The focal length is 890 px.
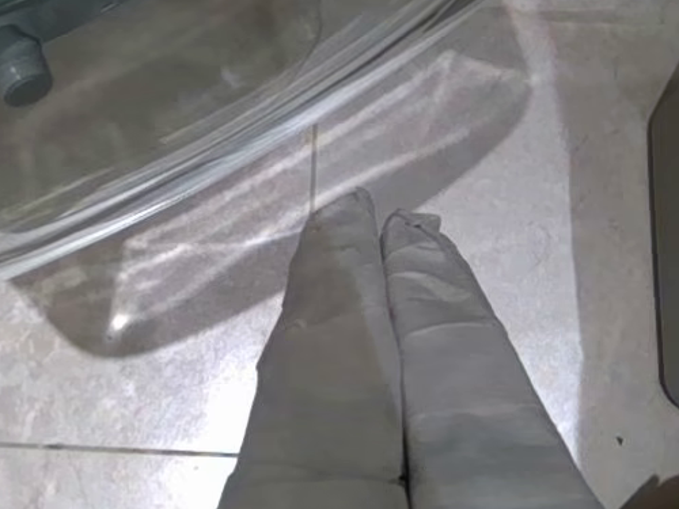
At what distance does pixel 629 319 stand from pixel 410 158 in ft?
0.66

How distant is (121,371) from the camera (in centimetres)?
63.9

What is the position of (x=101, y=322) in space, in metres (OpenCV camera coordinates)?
(-0.176, 0.050, 0.644)

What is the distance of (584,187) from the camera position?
680mm

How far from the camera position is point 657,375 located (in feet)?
2.15

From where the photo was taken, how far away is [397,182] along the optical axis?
67.5cm

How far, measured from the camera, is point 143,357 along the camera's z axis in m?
0.64

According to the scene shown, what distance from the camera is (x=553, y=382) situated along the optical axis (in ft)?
2.14

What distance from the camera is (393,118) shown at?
684 millimetres

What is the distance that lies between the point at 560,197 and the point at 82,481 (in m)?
0.41

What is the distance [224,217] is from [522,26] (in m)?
0.28

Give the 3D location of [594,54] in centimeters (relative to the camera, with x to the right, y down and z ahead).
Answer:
(19.6, -15.5, 70.1)

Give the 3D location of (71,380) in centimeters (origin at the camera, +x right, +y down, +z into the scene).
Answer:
(-19.6, 9.2, 63.5)

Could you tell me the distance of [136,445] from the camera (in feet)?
2.06

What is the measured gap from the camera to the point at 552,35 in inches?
27.66

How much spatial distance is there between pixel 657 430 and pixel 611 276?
0.383 ft

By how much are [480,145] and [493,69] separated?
0.205 ft
